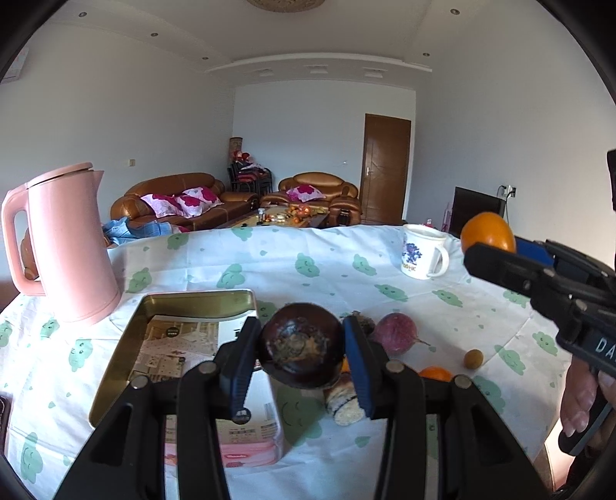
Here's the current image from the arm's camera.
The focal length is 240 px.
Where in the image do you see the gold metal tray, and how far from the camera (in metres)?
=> <162, 304>, 0.27m
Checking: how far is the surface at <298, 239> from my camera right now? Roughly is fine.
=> Roughly 0.48m.
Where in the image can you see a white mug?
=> <422, 252>
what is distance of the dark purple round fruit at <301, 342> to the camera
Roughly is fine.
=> Roughly 0.10m.
